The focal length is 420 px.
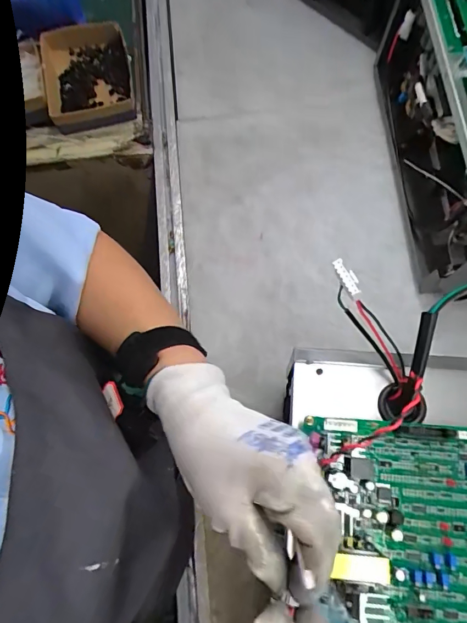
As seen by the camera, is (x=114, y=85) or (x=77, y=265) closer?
(x=77, y=265)

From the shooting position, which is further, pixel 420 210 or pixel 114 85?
pixel 114 85

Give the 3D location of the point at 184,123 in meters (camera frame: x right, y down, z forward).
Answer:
(-0.080, -0.306, 0.681)

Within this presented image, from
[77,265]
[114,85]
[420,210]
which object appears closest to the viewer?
[77,265]

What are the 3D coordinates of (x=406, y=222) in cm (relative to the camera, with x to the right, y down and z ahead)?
(25.5, -13.2, 61.9)

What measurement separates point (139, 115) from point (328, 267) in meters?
0.380

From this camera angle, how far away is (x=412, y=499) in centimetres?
34.3

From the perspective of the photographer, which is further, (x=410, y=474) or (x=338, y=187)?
(x=338, y=187)

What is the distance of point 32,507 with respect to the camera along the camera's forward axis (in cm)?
20.2

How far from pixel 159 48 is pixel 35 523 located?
0.768 m

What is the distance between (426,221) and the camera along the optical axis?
0.591 meters

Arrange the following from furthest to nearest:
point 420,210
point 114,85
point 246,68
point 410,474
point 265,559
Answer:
1. point 246,68
2. point 114,85
3. point 420,210
4. point 410,474
5. point 265,559

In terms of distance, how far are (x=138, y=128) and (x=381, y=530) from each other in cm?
62.6

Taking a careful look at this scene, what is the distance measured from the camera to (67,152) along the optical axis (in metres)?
0.659

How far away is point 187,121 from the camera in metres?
0.685

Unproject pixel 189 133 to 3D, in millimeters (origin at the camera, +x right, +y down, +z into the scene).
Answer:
(-71, -289, 682)

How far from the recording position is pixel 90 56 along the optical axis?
0.687 meters

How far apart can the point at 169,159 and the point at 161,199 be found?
76mm

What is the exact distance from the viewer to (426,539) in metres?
0.333

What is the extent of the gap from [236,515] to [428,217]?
514 mm

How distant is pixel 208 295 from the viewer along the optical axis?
0.621 m

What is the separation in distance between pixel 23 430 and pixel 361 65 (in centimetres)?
79.4

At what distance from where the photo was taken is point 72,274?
30.9 cm
